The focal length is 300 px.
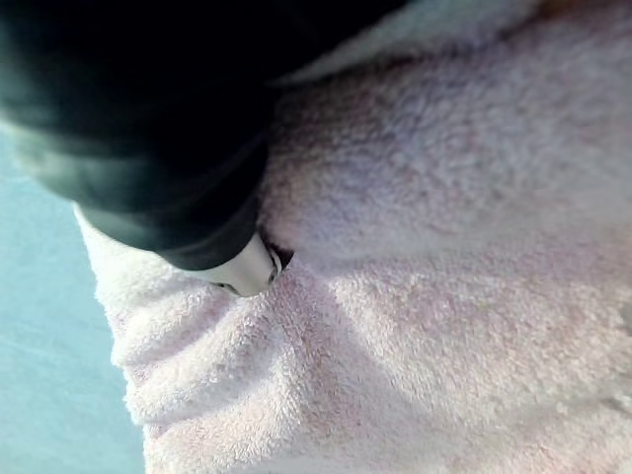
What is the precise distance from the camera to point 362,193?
0.104 meters

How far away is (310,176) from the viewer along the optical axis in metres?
0.106

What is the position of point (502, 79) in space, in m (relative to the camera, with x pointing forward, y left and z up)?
(0.078, -0.051, 0.045)

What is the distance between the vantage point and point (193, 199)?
3.21 inches

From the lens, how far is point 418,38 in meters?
0.072

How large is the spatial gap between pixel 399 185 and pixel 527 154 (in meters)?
0.037

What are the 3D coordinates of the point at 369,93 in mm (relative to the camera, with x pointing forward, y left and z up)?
(88, -18, 46)

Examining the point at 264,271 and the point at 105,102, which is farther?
the point at 264,271

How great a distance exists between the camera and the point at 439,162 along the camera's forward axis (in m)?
0.093

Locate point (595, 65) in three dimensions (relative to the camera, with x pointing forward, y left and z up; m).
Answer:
(0.075, -0.074, 0.047)

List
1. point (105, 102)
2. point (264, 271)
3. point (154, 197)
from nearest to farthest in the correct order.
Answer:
point (105, 102) → point (154, 197) → point (264, 271)

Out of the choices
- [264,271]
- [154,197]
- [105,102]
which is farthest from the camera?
[264,271]

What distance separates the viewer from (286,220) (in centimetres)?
10.9

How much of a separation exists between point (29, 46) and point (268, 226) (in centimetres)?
7.3

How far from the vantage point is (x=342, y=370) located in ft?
0.343

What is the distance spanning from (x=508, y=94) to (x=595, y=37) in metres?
0.025

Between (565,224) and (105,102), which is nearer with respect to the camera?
(105,102)

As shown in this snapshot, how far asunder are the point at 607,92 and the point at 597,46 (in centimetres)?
2.0

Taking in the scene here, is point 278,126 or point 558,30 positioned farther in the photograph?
point 278,126

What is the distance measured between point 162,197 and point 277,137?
0.144 ft

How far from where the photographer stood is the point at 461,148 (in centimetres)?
9.0

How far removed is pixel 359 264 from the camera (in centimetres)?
10.3
